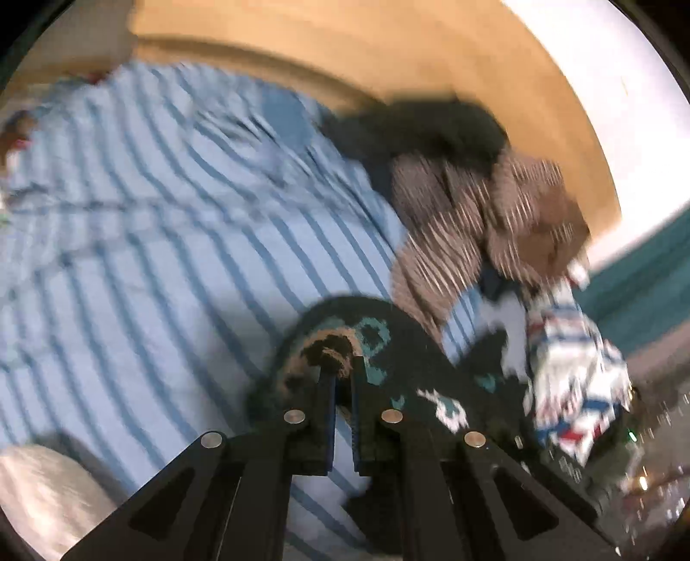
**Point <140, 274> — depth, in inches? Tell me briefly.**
Point <140, 274> sits 8 in from the camera.

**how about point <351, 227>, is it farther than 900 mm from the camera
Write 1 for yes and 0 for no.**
0

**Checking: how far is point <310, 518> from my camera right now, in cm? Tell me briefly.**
Point <310, 518> is at a depth of 21 cm.

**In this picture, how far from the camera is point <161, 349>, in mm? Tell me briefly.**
Point <161, 349> lies at roughly 200 mm from the camera.

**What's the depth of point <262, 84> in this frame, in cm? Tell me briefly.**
Along the camera's viewing axis, point <262, 84> is 34 cm out.

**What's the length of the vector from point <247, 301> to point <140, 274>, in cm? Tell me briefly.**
Point <247, 301> and point <140, 274> sit about 12 cm from each other.

